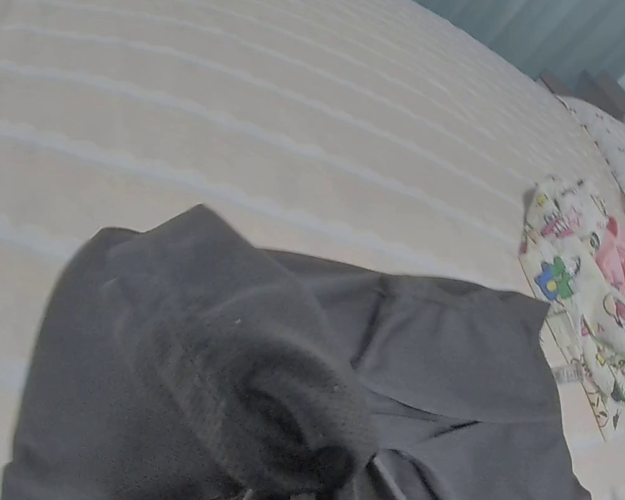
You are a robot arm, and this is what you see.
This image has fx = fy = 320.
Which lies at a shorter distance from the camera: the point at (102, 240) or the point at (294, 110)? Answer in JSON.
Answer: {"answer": "point at (102, 240)"}
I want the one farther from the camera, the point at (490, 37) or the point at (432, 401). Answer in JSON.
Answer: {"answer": "point at (490, 37)"}
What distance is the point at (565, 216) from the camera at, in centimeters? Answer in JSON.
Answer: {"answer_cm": 35.0}
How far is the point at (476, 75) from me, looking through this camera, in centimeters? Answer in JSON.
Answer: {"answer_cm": 66.7}
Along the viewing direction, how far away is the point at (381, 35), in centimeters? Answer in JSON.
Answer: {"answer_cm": 54.1}
